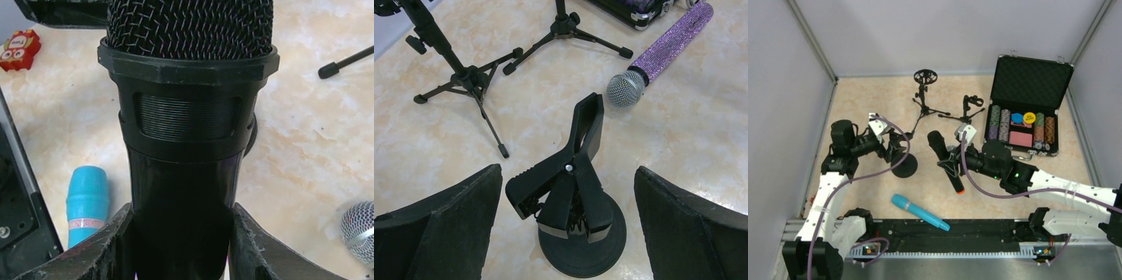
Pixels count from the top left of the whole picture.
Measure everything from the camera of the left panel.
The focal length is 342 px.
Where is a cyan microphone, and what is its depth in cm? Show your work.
Position in the image: (86, 204)
Edge pixels: (66, 206), (109, 206)
Span in pixels = 109 - 66 = 43 px
True span ~ 4.3 cm
Depth = focal length * true span / span in pixels = 342 * 4.3 / 43 = 34.2 cm
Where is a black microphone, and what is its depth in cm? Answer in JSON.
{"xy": [187, 130], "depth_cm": 9.1}
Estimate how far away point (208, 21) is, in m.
0.080
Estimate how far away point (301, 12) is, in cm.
45.4
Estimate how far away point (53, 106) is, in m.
0.481
